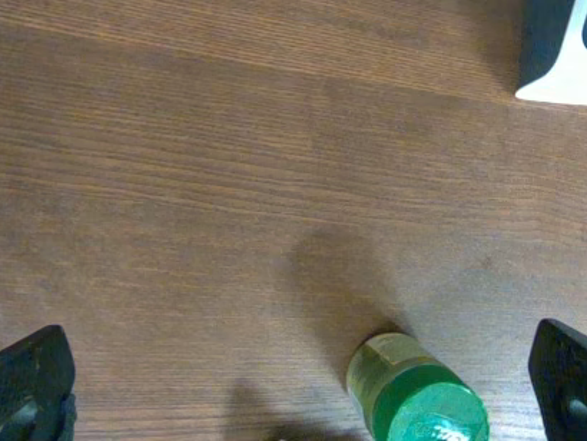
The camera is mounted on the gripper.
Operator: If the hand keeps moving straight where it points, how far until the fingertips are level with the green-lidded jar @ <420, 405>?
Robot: 116 mm
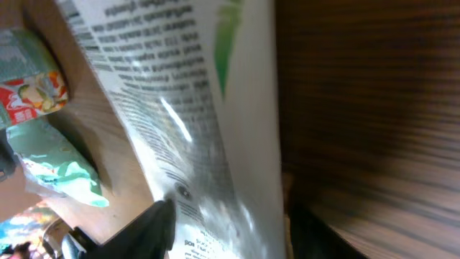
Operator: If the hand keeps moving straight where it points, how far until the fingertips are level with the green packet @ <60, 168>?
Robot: 104 mm
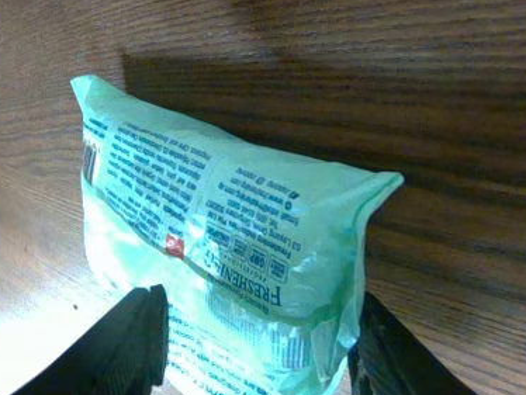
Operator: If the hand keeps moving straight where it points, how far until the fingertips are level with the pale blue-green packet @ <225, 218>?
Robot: 7 mm
